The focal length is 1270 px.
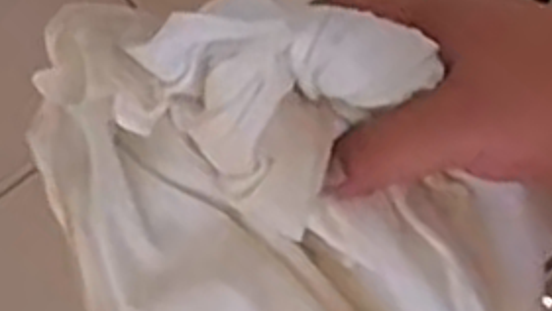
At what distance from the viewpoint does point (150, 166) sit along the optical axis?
0.438 metres

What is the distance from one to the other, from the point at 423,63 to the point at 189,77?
0.246 ft

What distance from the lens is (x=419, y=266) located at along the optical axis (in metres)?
0.416

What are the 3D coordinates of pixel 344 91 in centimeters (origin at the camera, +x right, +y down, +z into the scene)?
(2.2, -2.0, 39.9)

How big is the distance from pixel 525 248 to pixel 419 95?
7.3cm

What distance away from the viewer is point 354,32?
39.2 centimetres

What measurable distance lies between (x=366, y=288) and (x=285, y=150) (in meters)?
0.071

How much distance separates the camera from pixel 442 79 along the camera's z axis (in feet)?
1.330

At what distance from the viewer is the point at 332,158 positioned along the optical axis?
42.4cm

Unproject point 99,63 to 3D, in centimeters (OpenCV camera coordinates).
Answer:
(-5.6, -2.9, 40.7)

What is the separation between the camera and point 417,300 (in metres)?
0.414

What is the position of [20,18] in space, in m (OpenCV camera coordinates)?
(-0.346, -0.185, 1.739)

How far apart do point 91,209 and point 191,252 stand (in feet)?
0.128

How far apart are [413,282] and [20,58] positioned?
4.635 ft

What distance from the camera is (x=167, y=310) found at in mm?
421

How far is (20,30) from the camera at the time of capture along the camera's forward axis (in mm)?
1744

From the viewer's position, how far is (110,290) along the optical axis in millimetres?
428

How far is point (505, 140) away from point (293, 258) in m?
0.086
